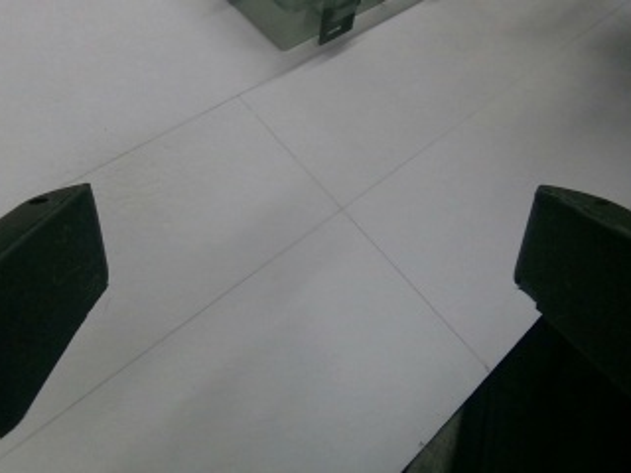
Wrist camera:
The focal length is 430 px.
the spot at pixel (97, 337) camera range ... 17.7 cm.
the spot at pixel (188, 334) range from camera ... 18.7 cm.
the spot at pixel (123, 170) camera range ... 21.3 cm.
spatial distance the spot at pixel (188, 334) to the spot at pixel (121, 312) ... 3.1 cm.
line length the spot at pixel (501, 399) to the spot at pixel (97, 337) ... 18.8 cm.
